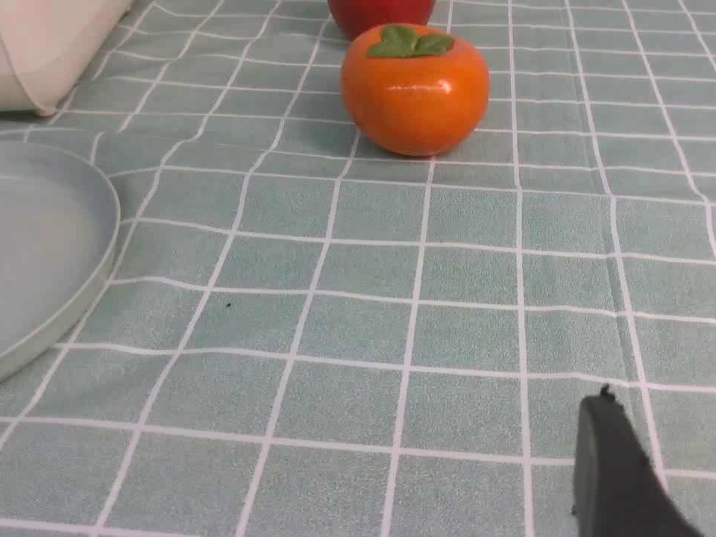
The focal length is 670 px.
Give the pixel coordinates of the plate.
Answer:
[92, 247]

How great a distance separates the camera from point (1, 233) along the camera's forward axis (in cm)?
35.6

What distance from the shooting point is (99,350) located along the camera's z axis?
296 mm

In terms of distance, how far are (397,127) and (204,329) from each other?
0.15 metres

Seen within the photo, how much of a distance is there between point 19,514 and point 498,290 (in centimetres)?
20.6

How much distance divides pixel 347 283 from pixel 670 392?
0.483 ft

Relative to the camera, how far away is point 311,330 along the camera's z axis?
0.30 metres

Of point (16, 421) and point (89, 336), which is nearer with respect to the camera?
point (16, 421)

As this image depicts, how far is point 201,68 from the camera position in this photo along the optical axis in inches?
19.41

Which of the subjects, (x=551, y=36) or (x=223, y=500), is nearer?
(x=223, y=500)

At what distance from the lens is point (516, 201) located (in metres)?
0.36

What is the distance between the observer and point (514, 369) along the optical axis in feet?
0.90

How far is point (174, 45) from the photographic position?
0.52 meters

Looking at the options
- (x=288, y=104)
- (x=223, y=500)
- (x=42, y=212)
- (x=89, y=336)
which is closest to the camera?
(x=223, y=500)

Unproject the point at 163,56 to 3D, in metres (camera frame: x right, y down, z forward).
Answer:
(-0.140, -0.154, 0.510)

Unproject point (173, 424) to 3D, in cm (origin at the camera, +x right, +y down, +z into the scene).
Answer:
(-7.0, 6.0, 26.4)

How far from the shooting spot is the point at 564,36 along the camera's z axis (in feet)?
1.67

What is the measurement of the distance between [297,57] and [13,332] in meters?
0.29
